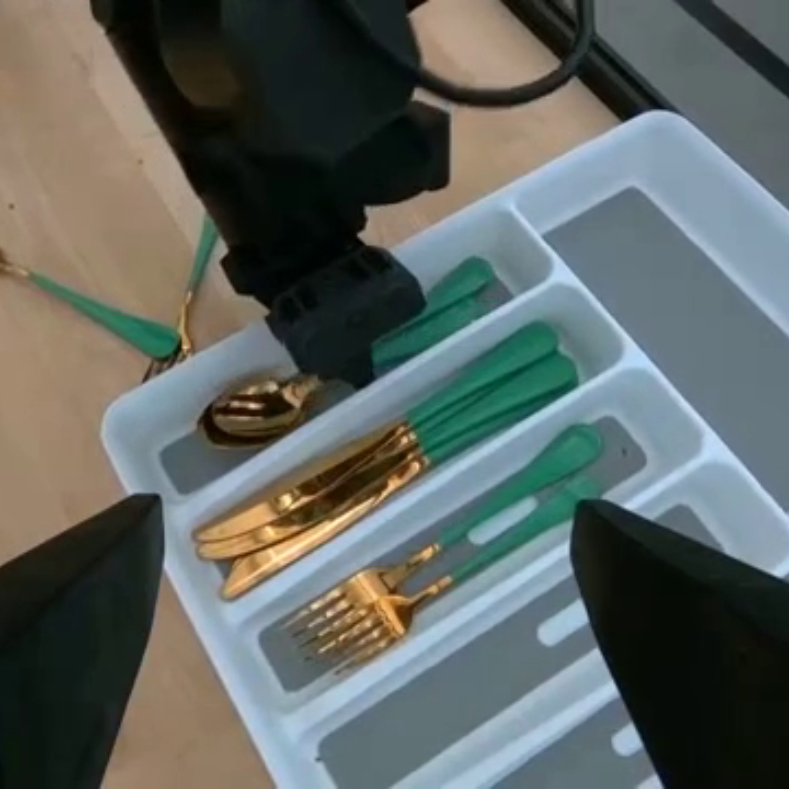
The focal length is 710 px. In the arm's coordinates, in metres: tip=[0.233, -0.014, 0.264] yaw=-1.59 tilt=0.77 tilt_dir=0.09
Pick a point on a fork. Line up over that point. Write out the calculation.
Fork: pixel (369, 612)
Going straight down, the gripper lands at: (378, 642)
Gap right in the image: about -0.003 m
Gap up in the image: about 0.015 m
Image right, in the arm's axes = (cos(yaw), sin(yaw)) = (cos(-1.59), sin(-1.59)) = (-0.019, -1.000)
Image up, in the arm's axes = (-sin(yaw), cos(yaw)) = (1.000, -0.019)
Move = gap right * image right + gap up * image up = -0.003 * (-0.019, -1.000) + 0.015 * (1.000, -0.019) = (0.015, 0.003) m
Goal = tip + move = (0.233, -0.014) + (0.015, 0.003) = (0.248, -0.011) m
Distance to move = sqrt(0.015^2 + 0.003^2) = 0.015 m
Already lined up (within 0.02 m)? 0.015 < 0.02, so yes
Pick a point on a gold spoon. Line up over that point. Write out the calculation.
Gold spoon: pixel (255, 410)
Going straight down, the gripper lands at: (378, 642)
Gap right in the image: about -0.060 m
Gap up in the image: about 0.116 m
Image right, in the arm's axes = (cos(yaw), sin(yaw)) = (cos(-1.59), sin(-1.59)) = (-0.019, -1.000)
Image up, in the arm's axes = (-sin(yaw), cos(yaw)) = (1.000, -0.019)
Move = gap right * image right + gap up * image up = -0.060 * (-0.019, -1.000) + 0.116 * (1.000, -0.019) = (0.117, 0.058) m
Goal = tip + move = (0.233, -0.014) + (0.117, 0.058) = (0.350, 0.044) m
Distance to move = sqrt(0.117^2 + 0.058^2) = 0.131 m
Already lined up (within 0.02 m)? 0.131 >= 0.02, so no
